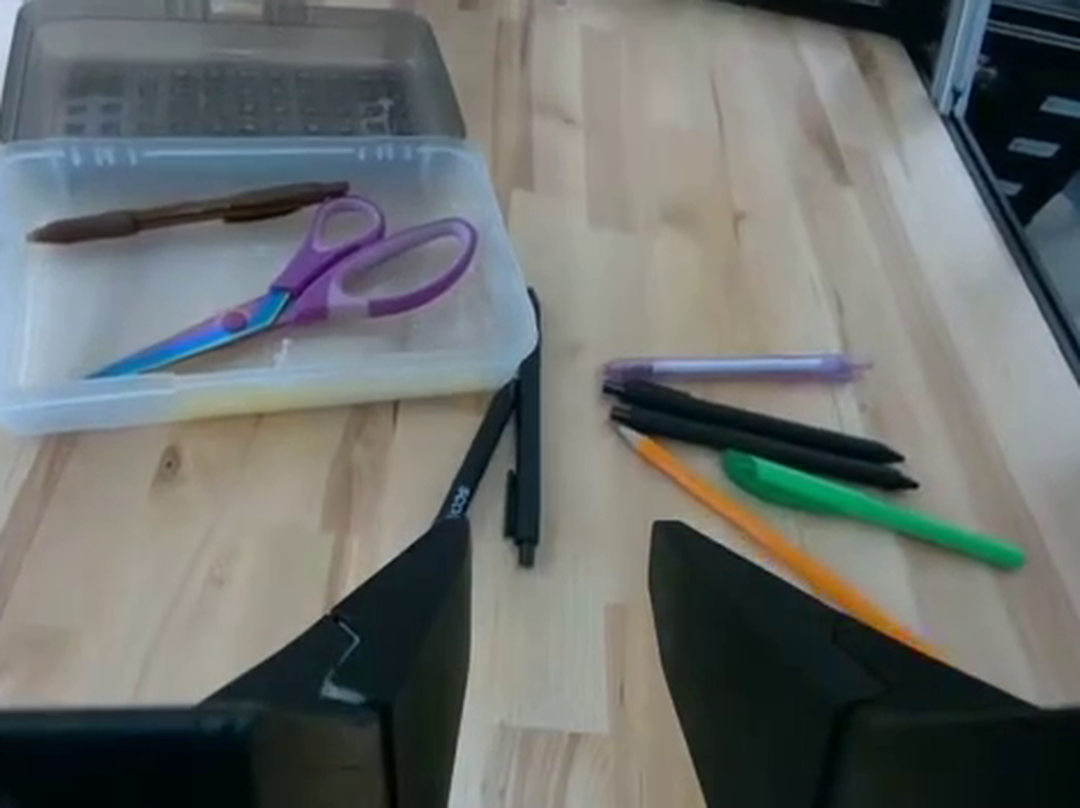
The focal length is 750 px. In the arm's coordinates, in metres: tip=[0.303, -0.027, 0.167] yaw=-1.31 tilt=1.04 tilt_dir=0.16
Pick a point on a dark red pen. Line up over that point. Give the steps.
Dark red pen: pixel (192, 212)
Going straight down, the gripper lands at: (437, 803)
Offset right in the picture ≈ -0.129 m
Offset up in the picture ≈ 0.234 m
Picture right, in the arm's axes = (cos(yaw), sin(yaw)) = (cos(-1.31), sin(-1.31)) = (0.258, -0.966)
Picture up, in the arm's axes = (-sin(yaw), cos(yaw)) = (0.966, 0.258)
Move = offset right × picture right + offset up × picture up = -0.129 × (0.258, -0.966) + 0.234 × (0.966, 0.258) = (0.193, 0.185) m
New position = tip + move = (0.303, -0.027) + (0.193, 0.185) = (0.496, 0.158) m
Distance to move = √(0.193² + 0.185²) = 0.267 m
Lined up already (within 0.02 m)? 0.267 ≥ 0.02, so no
